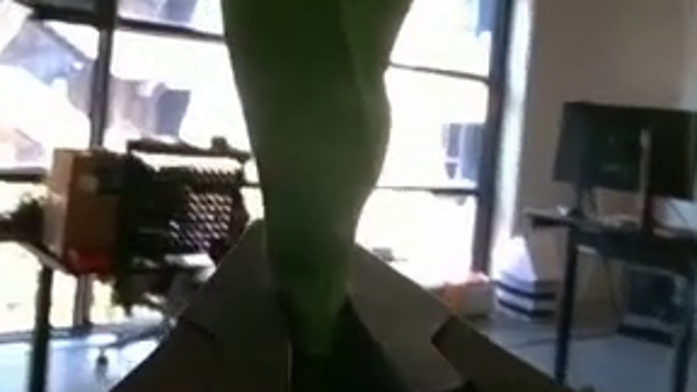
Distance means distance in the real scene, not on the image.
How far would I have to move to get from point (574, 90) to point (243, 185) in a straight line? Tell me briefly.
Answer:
About 11.3 ft, straight-line.
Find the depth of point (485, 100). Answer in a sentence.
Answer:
Its depth is about 19.2 ft.
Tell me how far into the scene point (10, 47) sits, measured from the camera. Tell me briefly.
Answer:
About 12.1 ft.
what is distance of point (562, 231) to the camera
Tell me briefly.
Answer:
11.9 ft.
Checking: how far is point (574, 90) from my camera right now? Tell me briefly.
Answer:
18.3 ft.
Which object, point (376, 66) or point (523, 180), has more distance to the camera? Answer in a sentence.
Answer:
The more distant is point (523, 180).
